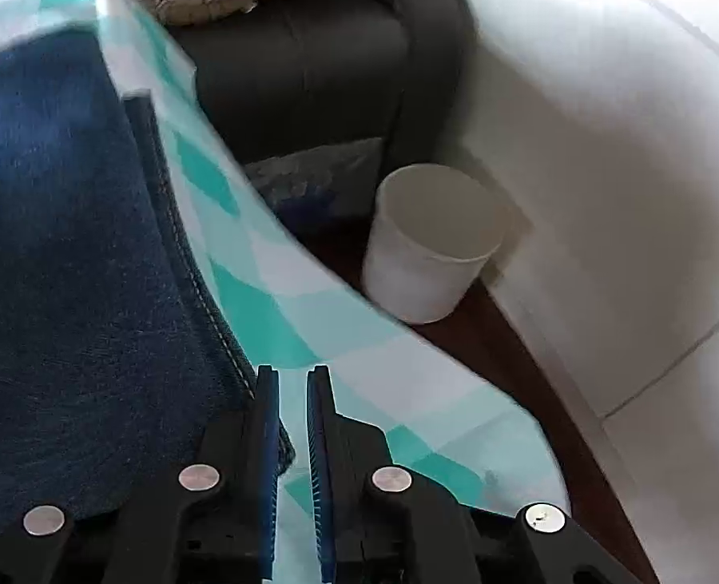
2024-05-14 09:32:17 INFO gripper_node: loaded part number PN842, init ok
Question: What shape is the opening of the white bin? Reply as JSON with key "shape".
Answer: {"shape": "round"}

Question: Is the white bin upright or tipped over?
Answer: The white bin is standing upright.

Question: distance from camera to the cloth at (x=364, y=372)? No need to be exact. Reply in plain English.
Answer: It's 8 inches away.

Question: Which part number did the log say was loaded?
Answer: The log says part number PN842 was loaded.

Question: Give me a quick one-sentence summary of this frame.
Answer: A black two-jaw gripper hovers over a green-and-white checked cloth with dark denim on it, with a white bin and black leather-look furniture beyond.

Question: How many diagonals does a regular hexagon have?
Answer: Nine diagonals

